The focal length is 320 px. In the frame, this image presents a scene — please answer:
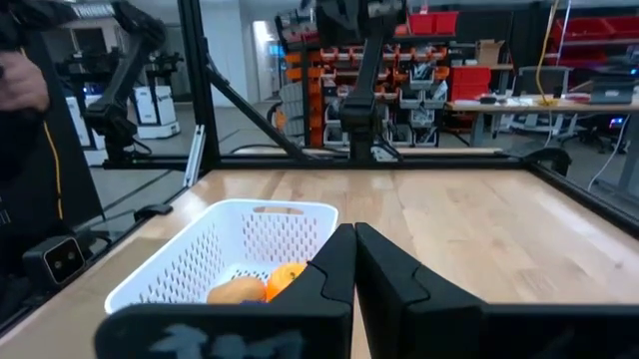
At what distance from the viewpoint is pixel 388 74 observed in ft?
7.03

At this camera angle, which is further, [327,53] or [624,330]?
[327,53]

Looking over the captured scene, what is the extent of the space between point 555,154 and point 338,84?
1.82m

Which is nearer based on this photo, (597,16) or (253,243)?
(253,243)

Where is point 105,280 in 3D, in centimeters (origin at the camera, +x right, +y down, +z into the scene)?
(-25.1, 11.7, 37.1)

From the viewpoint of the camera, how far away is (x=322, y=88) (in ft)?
7.80

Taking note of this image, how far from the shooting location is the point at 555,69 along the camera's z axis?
2.56 meters

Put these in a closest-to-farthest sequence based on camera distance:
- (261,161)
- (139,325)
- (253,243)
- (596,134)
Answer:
(139,325) < (253,243) < (261,161) < (596,134)

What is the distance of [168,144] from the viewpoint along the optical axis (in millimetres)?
3552

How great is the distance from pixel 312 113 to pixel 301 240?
2.25m

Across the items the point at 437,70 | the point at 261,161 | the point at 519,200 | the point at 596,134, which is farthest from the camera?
the point at 596,134

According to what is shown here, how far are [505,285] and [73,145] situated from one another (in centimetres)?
252.4

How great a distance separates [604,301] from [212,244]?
41.3 cm

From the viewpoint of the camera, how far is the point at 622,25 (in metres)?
3.38

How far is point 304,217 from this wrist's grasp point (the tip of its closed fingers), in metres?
0.26

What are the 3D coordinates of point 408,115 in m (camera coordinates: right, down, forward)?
(0.617, -0.457, 2.235)

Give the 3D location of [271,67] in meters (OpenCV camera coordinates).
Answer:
(-0.730, -1.684, 4.754)

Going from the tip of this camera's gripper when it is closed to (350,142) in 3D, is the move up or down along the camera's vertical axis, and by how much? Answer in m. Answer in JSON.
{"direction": "up", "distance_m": 0.107}

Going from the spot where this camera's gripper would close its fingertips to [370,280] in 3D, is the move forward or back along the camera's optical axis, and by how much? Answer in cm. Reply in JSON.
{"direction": "back", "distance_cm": 3.1}

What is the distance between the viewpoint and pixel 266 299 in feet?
0.96

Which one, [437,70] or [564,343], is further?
[437,70]

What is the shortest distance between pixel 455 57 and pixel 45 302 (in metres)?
2.42

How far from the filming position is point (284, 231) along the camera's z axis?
0.37m

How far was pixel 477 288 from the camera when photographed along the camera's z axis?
1.139 ft

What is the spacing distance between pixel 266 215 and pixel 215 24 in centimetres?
501.6

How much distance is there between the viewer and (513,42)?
3401 millimetres

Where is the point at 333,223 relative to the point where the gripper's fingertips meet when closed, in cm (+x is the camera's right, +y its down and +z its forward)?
(0.4, 2.6, 22.5)
